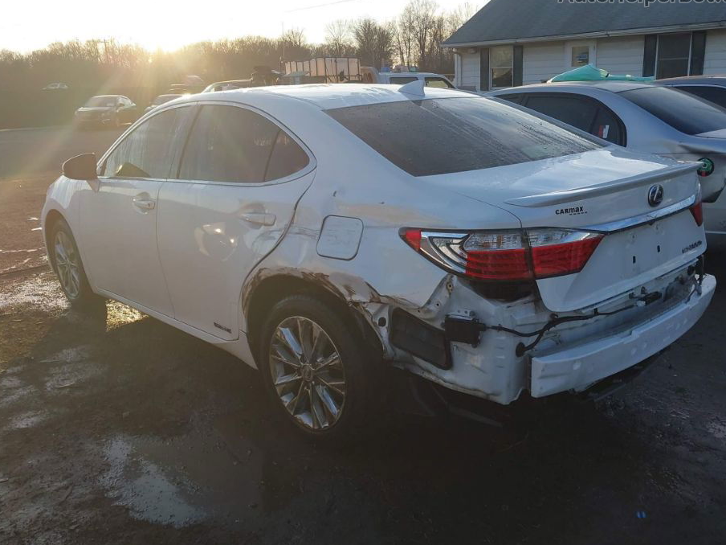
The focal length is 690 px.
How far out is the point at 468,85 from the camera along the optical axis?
79.9 feet

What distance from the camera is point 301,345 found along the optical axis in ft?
10.6

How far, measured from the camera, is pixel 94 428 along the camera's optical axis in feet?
12.3

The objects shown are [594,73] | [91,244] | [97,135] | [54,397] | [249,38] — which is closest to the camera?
[54,397]

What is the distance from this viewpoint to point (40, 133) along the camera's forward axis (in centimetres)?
3119

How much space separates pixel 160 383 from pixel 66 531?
55.3 inches

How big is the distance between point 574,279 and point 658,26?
63.6 feet

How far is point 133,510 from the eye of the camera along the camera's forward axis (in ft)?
9.91

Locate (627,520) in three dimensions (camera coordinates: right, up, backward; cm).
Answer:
(106, -100, -276)

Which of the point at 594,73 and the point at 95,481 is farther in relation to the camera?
the point at 594,73

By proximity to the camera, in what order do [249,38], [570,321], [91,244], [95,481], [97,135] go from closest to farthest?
[570,321] < [95,481] < [91,244] < [97,135] < [249,38]

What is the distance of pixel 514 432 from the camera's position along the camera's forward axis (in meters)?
2.85

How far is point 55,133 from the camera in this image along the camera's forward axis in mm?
31359

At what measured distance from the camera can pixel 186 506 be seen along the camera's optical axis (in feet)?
9.91

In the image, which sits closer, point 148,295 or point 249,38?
point 148,295

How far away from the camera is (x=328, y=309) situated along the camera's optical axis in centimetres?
300

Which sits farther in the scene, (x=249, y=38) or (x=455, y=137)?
(x=249, y=38)

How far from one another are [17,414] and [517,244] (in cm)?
303

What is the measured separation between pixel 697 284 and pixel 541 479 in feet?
3.98

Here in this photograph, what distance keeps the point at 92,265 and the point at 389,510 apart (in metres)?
3.07

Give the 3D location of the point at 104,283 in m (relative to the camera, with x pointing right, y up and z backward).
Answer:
(-1.81, -0.07, -4.89)

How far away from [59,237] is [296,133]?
3035mm

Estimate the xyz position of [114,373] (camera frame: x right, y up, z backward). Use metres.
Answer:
(-1.57, -0.64, -4.44)
